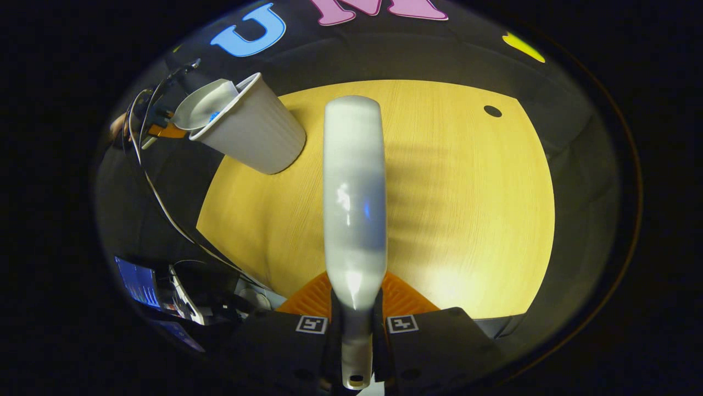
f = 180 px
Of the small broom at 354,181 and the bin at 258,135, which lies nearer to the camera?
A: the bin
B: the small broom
B
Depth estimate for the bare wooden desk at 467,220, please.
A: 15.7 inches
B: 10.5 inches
B
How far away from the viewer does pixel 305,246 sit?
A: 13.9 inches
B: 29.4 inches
A
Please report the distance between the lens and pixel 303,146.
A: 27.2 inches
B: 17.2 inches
B
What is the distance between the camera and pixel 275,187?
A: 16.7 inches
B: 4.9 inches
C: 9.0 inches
A
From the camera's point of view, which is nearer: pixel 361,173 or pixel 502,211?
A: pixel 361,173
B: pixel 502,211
A
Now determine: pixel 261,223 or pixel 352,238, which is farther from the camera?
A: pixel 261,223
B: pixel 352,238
A
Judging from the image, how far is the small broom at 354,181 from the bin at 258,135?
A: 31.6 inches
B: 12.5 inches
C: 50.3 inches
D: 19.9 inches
B
